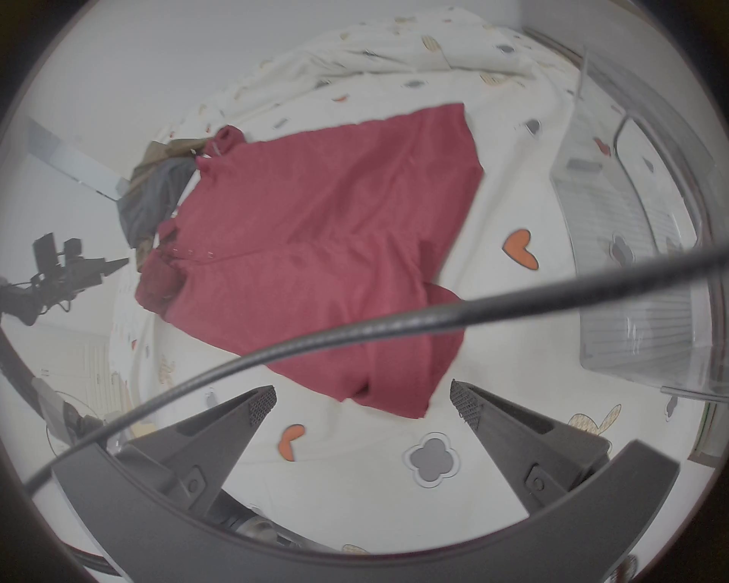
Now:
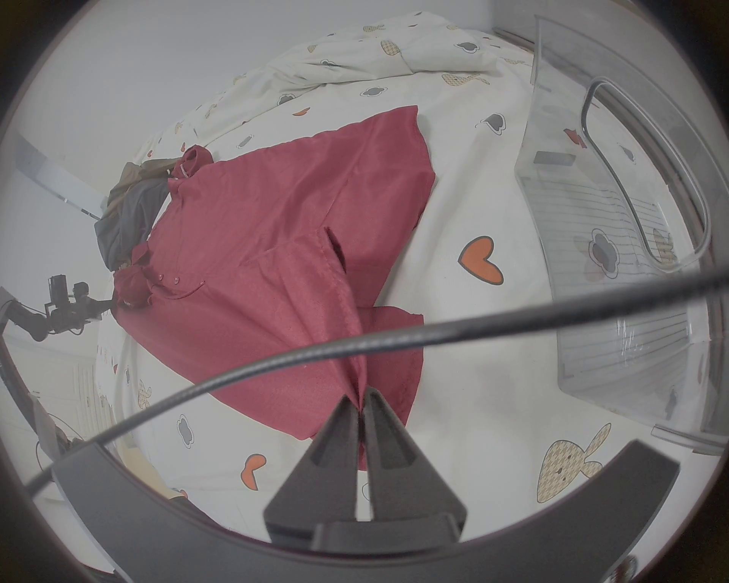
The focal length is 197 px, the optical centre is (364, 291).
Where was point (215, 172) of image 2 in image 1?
[252, 151]
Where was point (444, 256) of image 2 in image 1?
[489, 243]
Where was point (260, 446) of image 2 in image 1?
[301, 415]
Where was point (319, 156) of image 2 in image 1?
[368, 142]
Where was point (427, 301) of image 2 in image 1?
[475, 281]
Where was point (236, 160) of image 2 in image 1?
[277, 141]
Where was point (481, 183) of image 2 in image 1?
[520, 182]
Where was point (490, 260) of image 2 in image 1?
[528, 249]
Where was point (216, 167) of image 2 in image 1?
[253, 146]
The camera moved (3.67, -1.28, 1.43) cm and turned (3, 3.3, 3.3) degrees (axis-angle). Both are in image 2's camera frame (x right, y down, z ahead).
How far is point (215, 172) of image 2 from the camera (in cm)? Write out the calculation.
Match in image 1: (252, 151)
Lens distortion: too large to triangulate
Depth by eye ≈ 27.5 cm
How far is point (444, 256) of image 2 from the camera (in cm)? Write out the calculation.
Match in image 1: (489, 243)
Lens distortion: too large to triangulate
Depth by eye ≈ 14.8 cm
